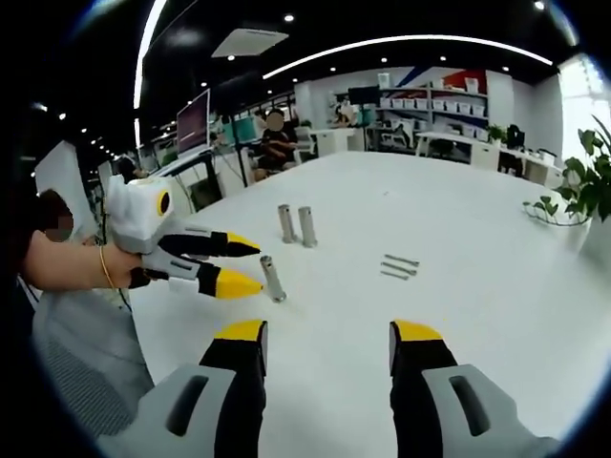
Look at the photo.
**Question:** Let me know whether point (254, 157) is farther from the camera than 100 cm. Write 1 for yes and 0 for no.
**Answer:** 1

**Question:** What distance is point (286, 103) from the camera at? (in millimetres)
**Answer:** 5114 mm from the camera.

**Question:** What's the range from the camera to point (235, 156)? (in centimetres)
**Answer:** Roughly 193.2 cm from the viewpoint.

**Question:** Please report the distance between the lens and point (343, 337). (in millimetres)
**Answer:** Looks like 185 mm.

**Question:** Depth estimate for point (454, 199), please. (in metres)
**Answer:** Close to 0.423 m.

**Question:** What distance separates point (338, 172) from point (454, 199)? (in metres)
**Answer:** Close to 0.420 m.

